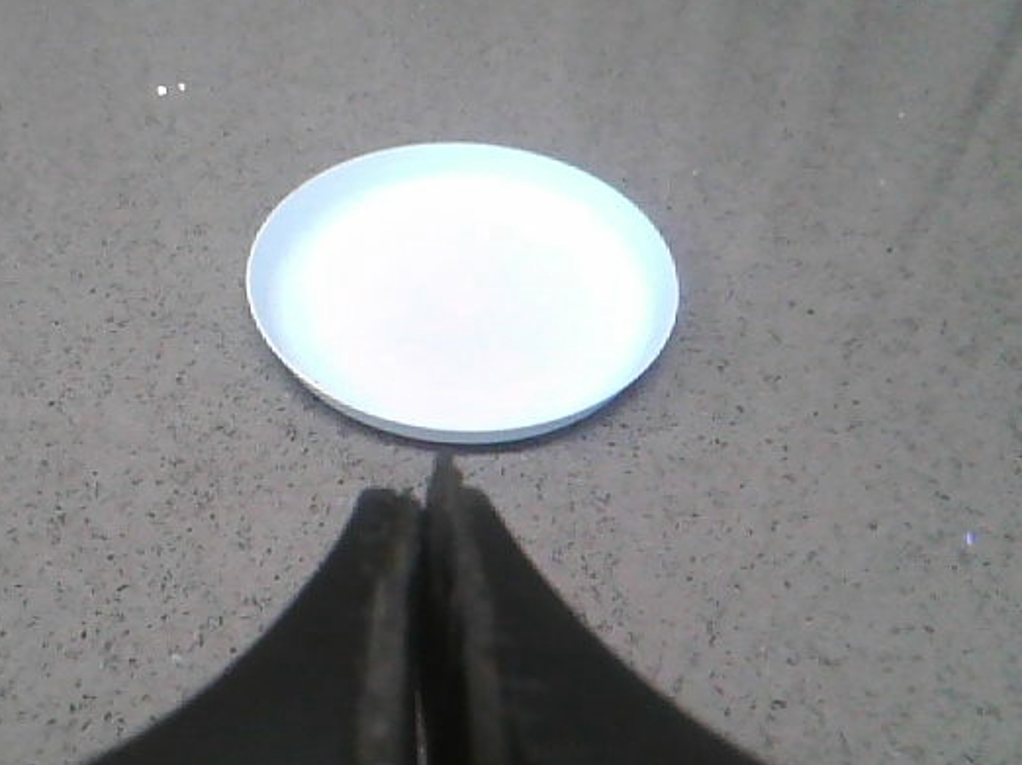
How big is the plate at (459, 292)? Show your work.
True span ≈ 18.3 cm
Opposite edges: (247, 293), (678, 293)
Apparent span = 678 − 247 = 431 px
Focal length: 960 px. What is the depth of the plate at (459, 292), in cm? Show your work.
Depth = focal length × true span / apparent span = 960 × 18.3 / 431 = 40.8 cm
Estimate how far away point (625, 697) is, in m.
0.07
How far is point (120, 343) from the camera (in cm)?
40.5
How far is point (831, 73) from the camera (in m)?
0.57
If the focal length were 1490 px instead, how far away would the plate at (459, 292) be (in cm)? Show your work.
Depth = focal length × true span / apparent span = 1490 × 18.3 / 431 = 63.3 cm
